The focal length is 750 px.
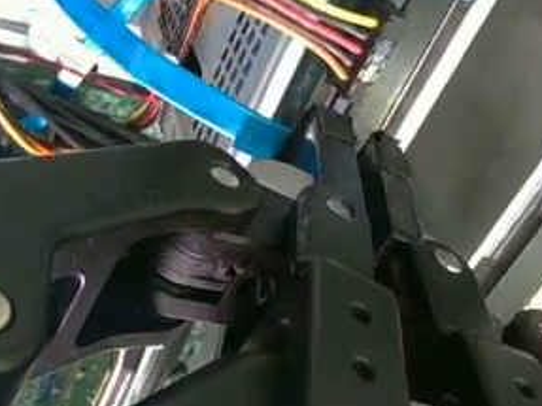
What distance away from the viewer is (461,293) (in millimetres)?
119

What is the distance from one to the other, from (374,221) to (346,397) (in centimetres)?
6.7

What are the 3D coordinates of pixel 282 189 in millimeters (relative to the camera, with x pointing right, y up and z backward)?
(2, 2, -129)

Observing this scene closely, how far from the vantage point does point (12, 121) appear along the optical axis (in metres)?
0.276

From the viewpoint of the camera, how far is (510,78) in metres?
0.256

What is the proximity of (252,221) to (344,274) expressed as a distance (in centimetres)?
2.4

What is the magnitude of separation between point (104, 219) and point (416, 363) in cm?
5.0

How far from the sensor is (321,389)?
75 millimetres

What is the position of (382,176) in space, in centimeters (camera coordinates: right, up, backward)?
(2.2, 0.5, -14.8)

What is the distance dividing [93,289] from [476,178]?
189mm

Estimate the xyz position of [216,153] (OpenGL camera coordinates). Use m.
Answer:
(-0.008, 0.008, -0.117)

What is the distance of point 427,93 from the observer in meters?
0.203

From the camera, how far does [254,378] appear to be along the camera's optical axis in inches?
3.28

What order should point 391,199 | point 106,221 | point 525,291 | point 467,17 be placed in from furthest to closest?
1. point 525,291
2. point 467,17
3. point 391,199
4. point 106,221

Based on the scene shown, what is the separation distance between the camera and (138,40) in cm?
16.2

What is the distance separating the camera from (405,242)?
13.1cm

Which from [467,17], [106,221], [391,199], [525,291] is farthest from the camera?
[525,291]

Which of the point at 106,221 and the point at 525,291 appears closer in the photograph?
the point at 106,221

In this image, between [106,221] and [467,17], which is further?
[467,17]

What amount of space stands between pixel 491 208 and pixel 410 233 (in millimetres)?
116

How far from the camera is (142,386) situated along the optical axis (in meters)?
0.346

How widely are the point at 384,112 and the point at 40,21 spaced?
0.132 m
